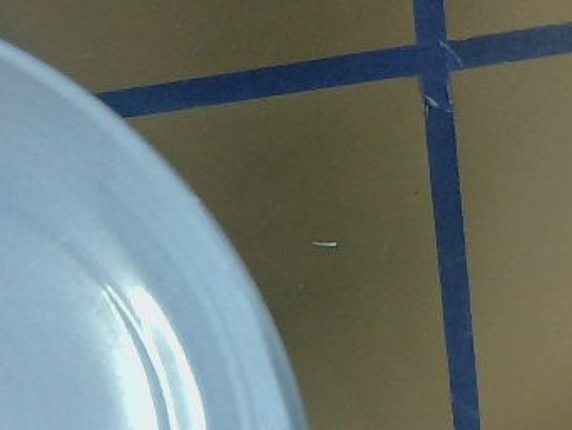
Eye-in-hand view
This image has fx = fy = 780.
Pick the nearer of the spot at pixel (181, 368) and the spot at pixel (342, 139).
the spot at pixel (181, 368)
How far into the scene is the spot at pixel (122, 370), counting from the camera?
About 0.178 meters from the camera.
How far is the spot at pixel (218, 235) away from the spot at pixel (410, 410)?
About 0.152 meters apart.
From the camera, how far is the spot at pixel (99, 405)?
Somewhere near 0.179 meters.
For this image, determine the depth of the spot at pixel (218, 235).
Its depth is about 0.166 meters.
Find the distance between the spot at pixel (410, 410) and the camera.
I'd say 0.288 meters.
